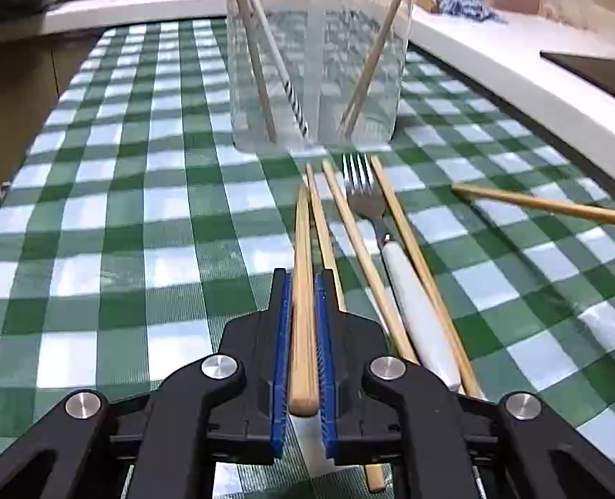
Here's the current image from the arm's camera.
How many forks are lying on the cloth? There is one fork on the cloth.
Could you estimate how much farther the spot at (394,132) is from the camera than the spot at (365,469)? (Unit: m) 0.223 m.
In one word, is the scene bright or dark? Bright
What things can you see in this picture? There are wooden chopsticks, a fork, a clear container holding sticks, a checked cloth and a black gripper with blue pads.
